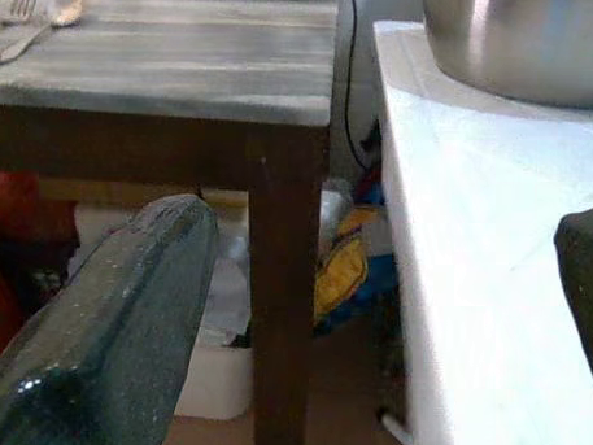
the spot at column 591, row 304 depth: 9 cm
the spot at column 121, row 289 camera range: 7 cm
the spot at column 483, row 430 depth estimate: 17 cm
